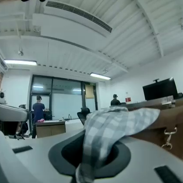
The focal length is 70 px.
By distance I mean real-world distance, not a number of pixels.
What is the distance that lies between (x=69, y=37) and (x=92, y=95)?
3.166 meters

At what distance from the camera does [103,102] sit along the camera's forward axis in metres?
3.851

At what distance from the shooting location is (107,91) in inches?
164.95

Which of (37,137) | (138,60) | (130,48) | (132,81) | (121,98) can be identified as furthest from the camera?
(121,98)

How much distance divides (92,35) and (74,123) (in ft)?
9.129

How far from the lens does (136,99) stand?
9.170ft

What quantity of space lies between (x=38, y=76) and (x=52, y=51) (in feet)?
5.288

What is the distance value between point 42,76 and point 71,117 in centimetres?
245.3

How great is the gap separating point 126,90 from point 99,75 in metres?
1.696

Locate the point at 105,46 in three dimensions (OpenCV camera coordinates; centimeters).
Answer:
(45.6, -148.5, 192.6)

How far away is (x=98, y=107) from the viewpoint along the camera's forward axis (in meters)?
3.931

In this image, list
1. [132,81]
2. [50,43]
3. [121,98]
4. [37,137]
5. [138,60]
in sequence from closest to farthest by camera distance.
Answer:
[37,137] < [50,43] < [138,60] < [132,81] < [121,98]

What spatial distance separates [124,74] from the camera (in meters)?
3.399

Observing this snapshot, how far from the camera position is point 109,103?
158.19 inches

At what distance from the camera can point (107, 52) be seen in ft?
7.108

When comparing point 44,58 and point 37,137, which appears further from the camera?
point 44,58

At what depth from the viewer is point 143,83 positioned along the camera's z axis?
101.29 inches

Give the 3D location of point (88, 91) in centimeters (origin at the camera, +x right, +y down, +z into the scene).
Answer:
(-15.7, -2.7, 393.0)

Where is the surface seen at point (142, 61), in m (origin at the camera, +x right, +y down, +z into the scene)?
(2.464, -1.452, 2.561)

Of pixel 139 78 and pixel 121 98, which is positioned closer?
pixel 139 78

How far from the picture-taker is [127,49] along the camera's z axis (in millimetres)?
2000

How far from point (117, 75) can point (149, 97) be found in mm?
2231

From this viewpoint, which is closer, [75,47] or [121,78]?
[75,47]
